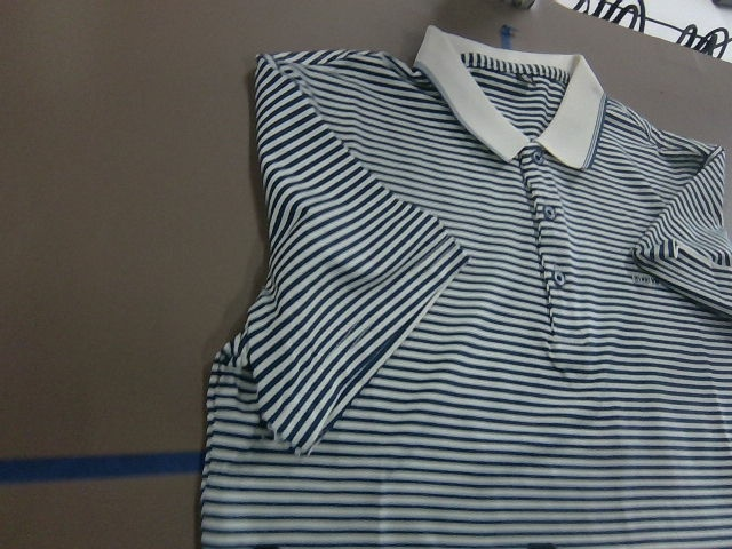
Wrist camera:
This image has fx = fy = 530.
Question: Need the closer of the spot at pixel (25, 400) and the spot at pixel (580, 64) to the camera.
Answer: The spot at pixel (25, 400).

Question: How much farther from the camera is the spot at pixel (617, 502) than the spot at pixel (173, 333)? In cm, please.
Answer: 5.8 cm.

Question: If I'm looking through this camera, how far away is the spot at pixel (495, 445)? In cm, please.
Answer: 30.4 cm.

Question: When you look at this picture and think about how far things are from the camera, which would you say is nearer, the spot at pixel (84, 363) or the spot at pixel (633, 363)?
Answer: The spot at pixel (84, 363).

Question: Give the 3D distance separating the spot at pixel (617, 502) and the spot at pixel (495, 445). In cm, please.
Answer: 8.8 cm.

